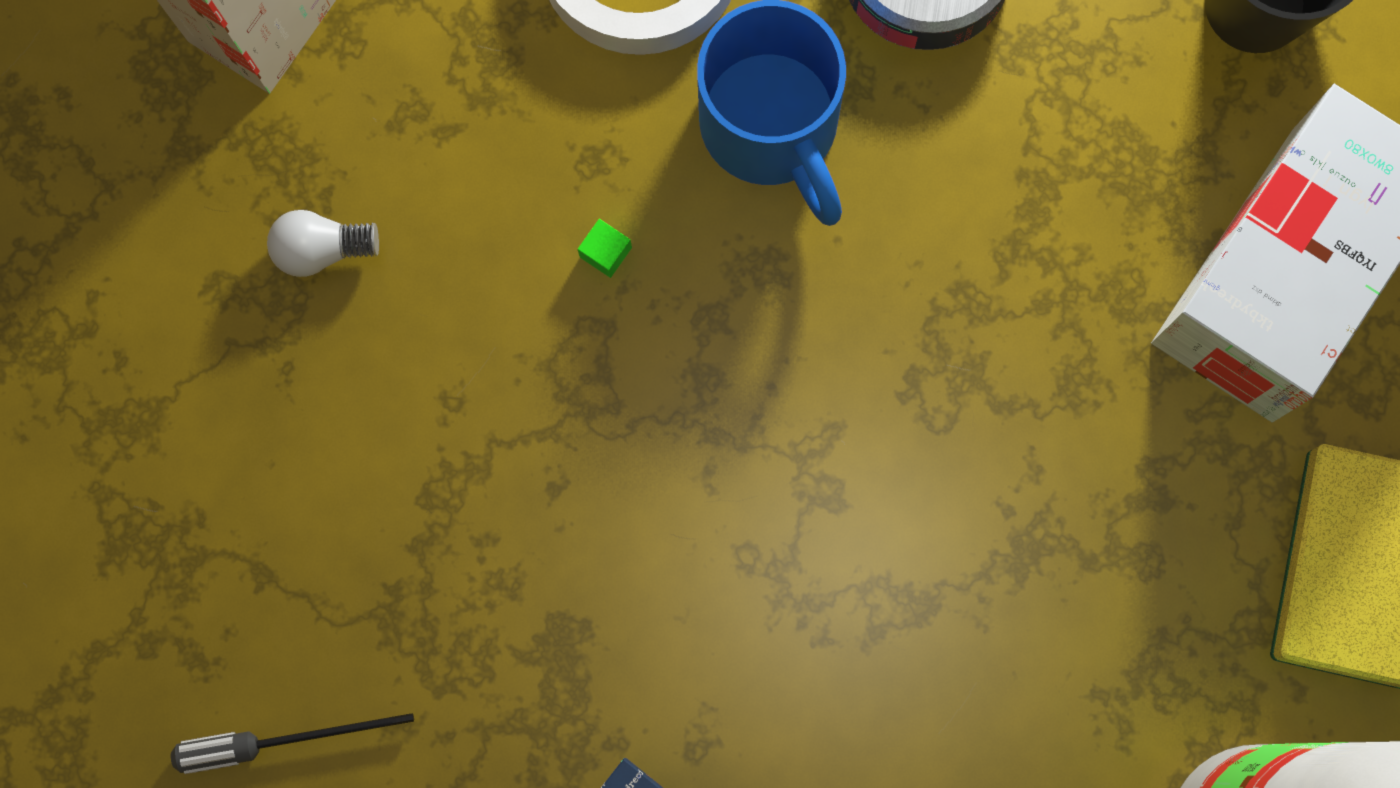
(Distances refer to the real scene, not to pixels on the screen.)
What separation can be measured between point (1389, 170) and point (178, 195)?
58.2 centimetres

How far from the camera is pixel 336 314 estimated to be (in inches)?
42.13

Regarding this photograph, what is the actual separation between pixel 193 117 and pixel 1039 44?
42.5cm

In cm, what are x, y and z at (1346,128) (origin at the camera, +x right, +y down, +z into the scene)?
(29.8, -12.2, 100.1)

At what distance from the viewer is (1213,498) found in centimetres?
105.0

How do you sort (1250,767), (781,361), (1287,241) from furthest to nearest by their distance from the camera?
(781,361) → (1287,241) → (1250,767)

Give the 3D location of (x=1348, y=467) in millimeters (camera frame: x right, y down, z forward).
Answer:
(307, 35, 1027)

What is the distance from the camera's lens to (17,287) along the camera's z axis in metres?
1.074

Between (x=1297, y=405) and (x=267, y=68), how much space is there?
1.705 ft

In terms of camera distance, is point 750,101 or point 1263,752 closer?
point 1263,752

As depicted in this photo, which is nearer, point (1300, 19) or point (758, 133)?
point (1300, 19)

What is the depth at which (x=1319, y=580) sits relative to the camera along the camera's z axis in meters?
1.019

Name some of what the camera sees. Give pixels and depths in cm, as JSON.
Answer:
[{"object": "block", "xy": [604, 248], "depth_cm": 105.5}, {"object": "box", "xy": [1296, 261], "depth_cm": 99.1}]

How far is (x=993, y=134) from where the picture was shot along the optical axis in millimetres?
1081

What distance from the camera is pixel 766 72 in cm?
108.4

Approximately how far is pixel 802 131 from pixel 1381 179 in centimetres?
26.7

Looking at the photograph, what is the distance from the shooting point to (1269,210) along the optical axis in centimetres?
99.5

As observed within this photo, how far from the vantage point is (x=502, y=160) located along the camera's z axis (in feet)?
3.550
